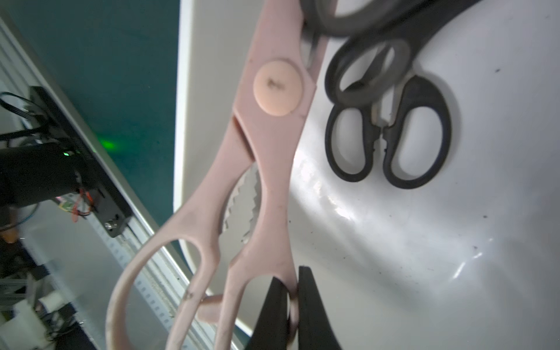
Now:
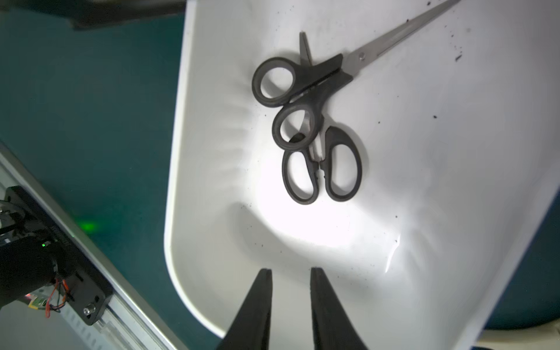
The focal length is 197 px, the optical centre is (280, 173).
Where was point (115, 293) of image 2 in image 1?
[133, 215]
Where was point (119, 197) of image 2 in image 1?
[139, 122]
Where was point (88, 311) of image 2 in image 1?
[110, 226]
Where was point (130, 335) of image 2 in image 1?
[147, 259]
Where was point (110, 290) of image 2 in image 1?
[129, 212]
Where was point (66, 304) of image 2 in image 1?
[92, 214]
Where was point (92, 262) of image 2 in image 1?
[113, 184]
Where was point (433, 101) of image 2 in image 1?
out of view
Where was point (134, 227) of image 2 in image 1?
[154, 159]
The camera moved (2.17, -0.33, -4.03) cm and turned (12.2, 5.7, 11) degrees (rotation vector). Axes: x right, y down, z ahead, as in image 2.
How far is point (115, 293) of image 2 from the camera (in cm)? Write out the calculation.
Match in image 1: (133, 215)
Lens distortion: small, but non-square pixels can throw off triangulation
Estimated depth ≈ 24.4 cm
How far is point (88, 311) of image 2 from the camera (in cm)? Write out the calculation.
Match in image 1: (110, 226)
Lens distortion: small, but non-square pixels can throw off triangulation
Estimated depth ≈ 23.7 cm
